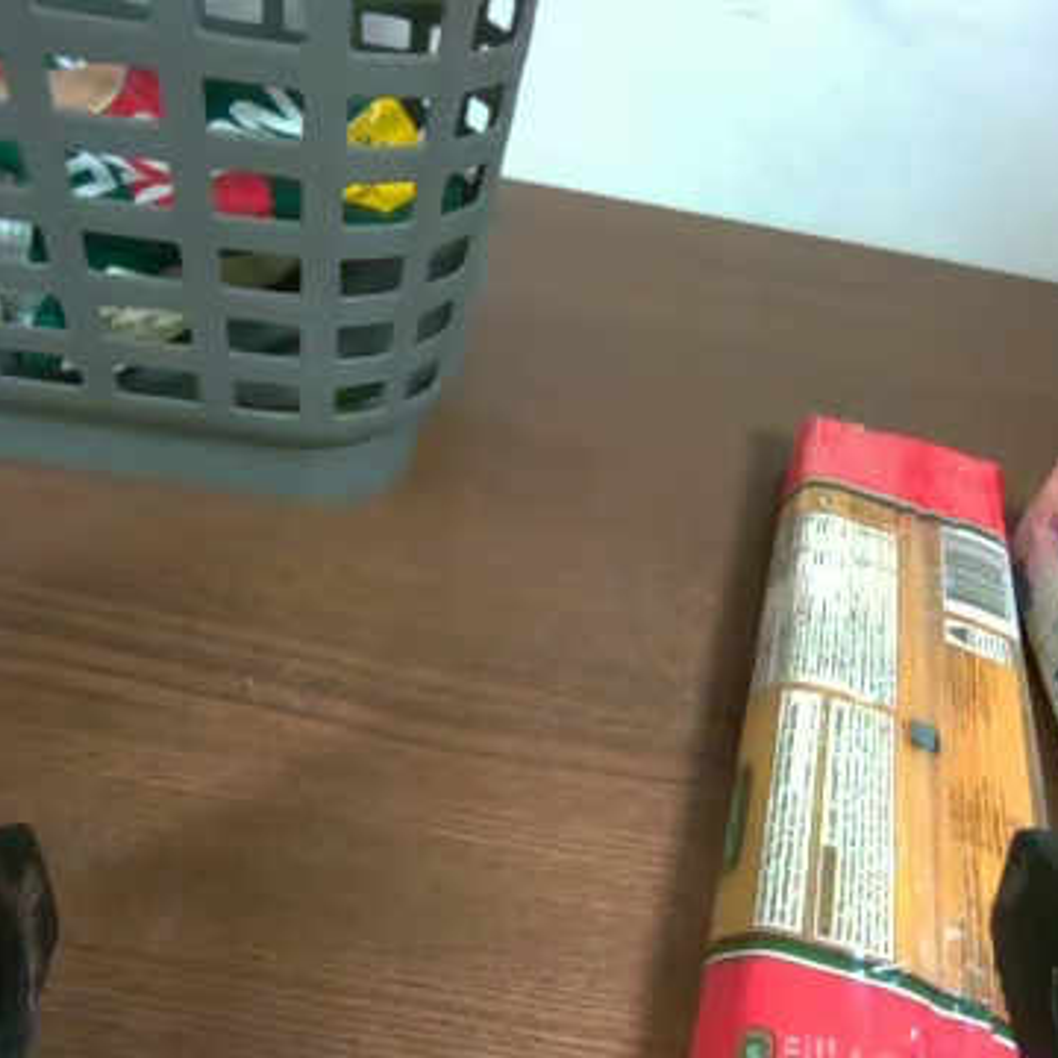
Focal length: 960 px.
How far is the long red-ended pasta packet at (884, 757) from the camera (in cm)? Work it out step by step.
Actual span ≈ 8.3 cm
Endpoints: (745, 735), (1035, 782)
Span in the image = √((1035 - 745)² + (782 - 735)²) = 294 px
Distance from the camera = focal length · actual span / span in the image = 960 · 8.3 / 294 = 27.1 cm
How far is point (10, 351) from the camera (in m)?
0.290
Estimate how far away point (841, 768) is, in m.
0.253
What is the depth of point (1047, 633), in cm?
33.0
